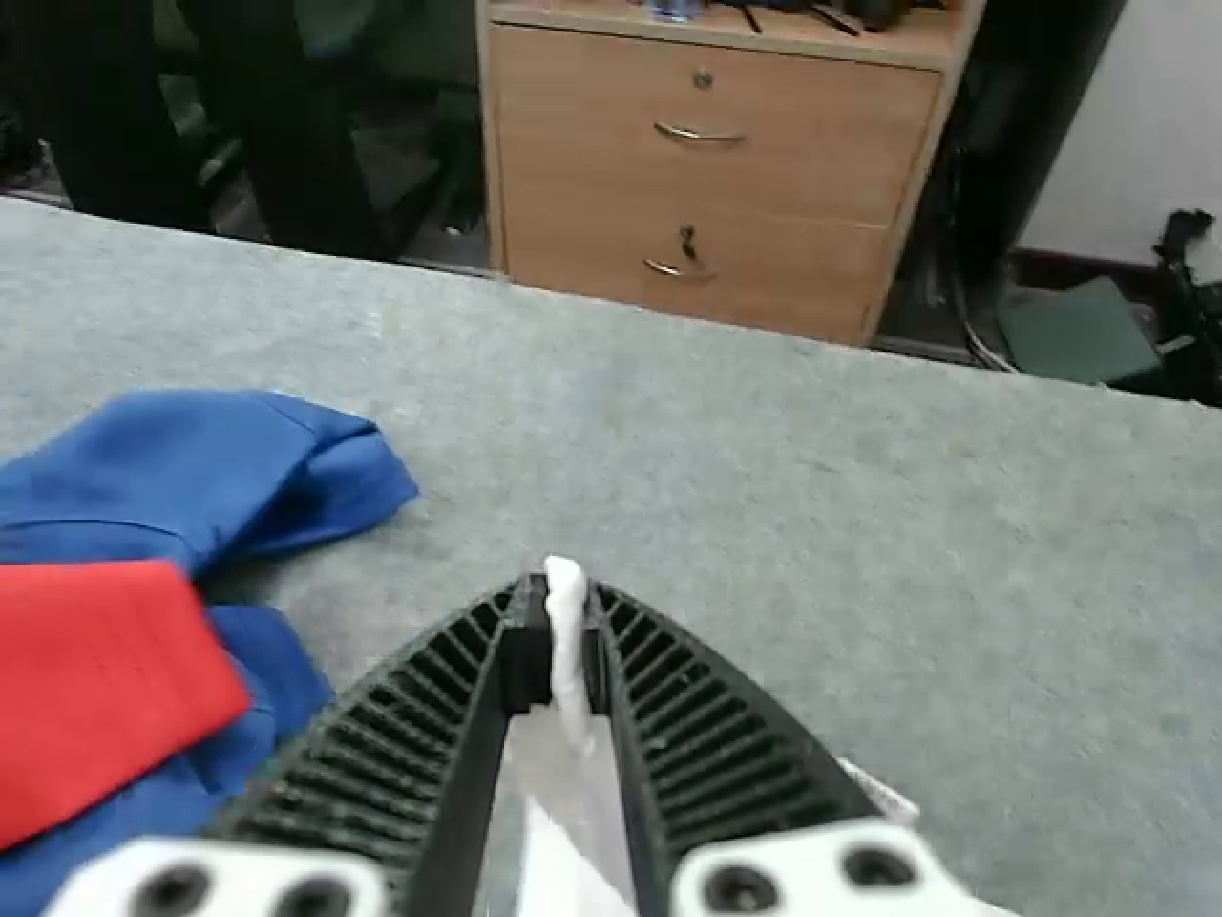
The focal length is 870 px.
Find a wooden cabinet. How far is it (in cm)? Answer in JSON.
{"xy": [718, 174], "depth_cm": 111.2}
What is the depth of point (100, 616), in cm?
22.1
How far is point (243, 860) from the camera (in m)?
0.073
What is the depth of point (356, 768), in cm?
9.0
